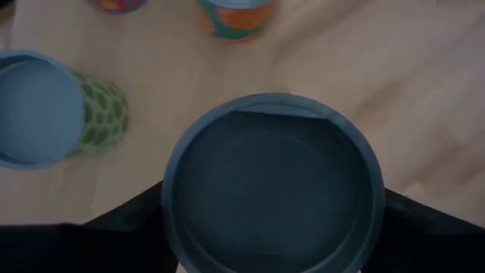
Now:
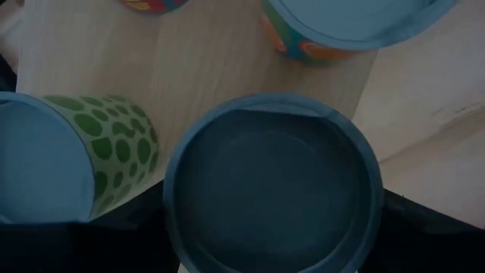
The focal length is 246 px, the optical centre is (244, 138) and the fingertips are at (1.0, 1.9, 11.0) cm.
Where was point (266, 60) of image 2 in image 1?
[204, 45]
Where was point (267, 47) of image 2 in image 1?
[202, 35]
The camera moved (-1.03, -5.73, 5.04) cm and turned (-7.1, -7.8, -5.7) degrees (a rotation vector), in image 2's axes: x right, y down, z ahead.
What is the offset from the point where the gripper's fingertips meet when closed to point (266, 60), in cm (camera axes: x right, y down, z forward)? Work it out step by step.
Match in image 1: (204, 45)
Lens distortion: small
With the camera's turn undone = (204, 45) rotated by (7.1, 7.8, 5.7) degrees = (248, 7)
Shift in y = 7 - 60 = -53 px
Pixels from centre = 7 - 138 = -131 px
Depth = (focal length * move down - pixels from centre * move ahead) / shift = (246 * (-5.73) - (-131) * 5.04) / (-53) = (-1409.58 - (-660.24)) / (-53) = -749.34 / (-53) = 14.1 cm
Right of the camera = (x - centre x) * depth / focal length = (266 - 244) * 14.1 / 246 = 1.3 cm
Down from the camera = (y - centre y) * depth / focal length = (60 - 138) * 14.1 / 246 = -4.5 cm
Offset = (right, down, depth) - fingertips = (1.3, -4.5, 14.1) - (1.0, 1.9, 11.0) = (0.3, -6.4, 3.1) cm
Between the fingers? no
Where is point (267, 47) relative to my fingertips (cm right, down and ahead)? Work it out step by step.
Match in image 1: (202, 35)
Lens distortion: small
With the camera's turn undone = (202, 35) rotated by (7.1, 7.8, 5.7) degrees = (247, -4)
Shift in y = -4 - 47 = -51 px
Pixels from centre = -4 - 138 = -142 px
Depth = (focal length * move down - pixels from centre * move ahead) / shift = (246 * (-5.73) - (-142) * 5.04) / (-51) = (-1409.58 - (-715.68)) / (-51) = -693.9 / (-51) = 13.6 cm
Right of the camera = (x - centre x) * depth / focal length = (267 - 244) * 13.6 / 246 = 1.3 cm
Down from the camera = (y - centre y) * depth / focal length = (47 - 138) * 13.6 / 246 = -5.0 cm
Offset = (right, down, depth) - fingertips = (1.3, -5.0, 13.6) - (1.0, 1.9, 11.0) = (0.3, -6.9, 2.6) cm
Between the fingers? no
